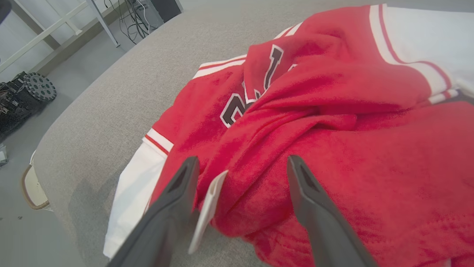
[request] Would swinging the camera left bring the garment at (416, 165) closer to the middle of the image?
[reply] no
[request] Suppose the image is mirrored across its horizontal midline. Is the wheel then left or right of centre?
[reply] left
